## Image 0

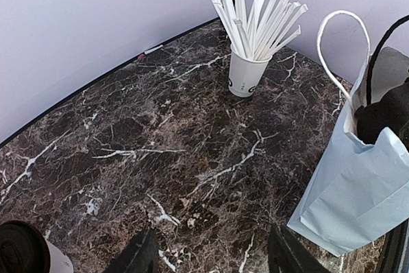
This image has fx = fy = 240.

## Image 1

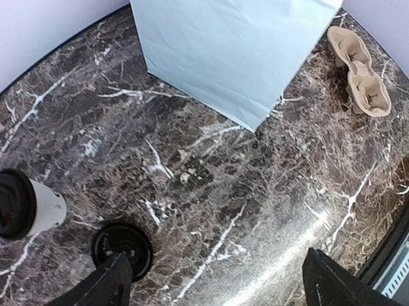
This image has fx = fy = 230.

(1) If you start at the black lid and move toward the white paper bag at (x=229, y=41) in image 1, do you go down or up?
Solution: up
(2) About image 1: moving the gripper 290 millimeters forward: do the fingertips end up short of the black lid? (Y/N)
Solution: N
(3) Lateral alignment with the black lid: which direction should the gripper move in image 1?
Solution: left
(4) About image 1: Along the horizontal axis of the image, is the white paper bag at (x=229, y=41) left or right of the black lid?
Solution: right
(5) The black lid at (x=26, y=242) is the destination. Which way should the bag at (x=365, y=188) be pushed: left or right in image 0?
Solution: left
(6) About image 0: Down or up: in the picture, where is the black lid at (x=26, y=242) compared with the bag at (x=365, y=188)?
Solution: down
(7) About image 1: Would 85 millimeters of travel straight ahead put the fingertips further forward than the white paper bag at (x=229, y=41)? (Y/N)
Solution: N
